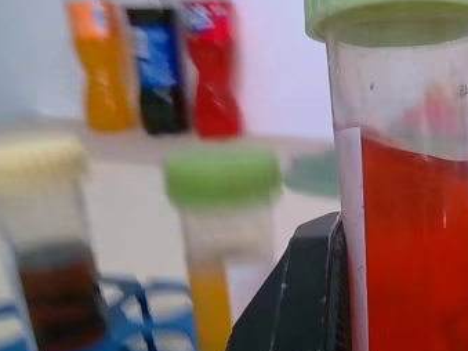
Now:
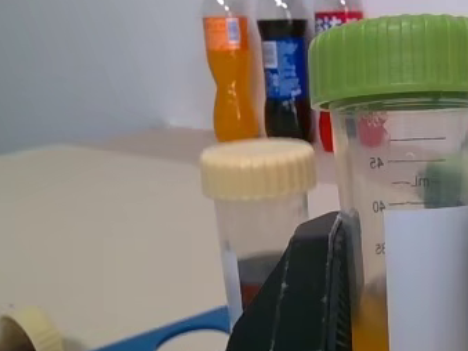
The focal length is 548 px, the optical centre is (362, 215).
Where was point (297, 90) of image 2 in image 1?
[171, 80]
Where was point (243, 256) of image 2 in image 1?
[13, 241]
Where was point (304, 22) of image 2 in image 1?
[173, 12]
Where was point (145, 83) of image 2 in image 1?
[11, 71]
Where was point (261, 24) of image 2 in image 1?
[129, 11]
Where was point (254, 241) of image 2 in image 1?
[22, 227]
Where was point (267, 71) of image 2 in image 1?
[138, 60]
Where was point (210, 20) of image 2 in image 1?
[74, 6]
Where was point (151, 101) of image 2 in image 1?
[19, 90]
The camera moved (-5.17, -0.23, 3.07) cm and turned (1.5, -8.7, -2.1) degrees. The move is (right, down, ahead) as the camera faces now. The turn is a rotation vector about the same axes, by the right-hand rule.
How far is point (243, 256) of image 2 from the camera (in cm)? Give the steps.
Same point in image 1: (13, 241)
Lens distortion: too large to triangulate
Depth by eye ≈ 16.2 cm
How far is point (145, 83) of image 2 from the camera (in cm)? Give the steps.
Same point in image 1: (11, 71)
Lens distortion: too large to triangulate
Depth by eye ≈ 92.1 cm
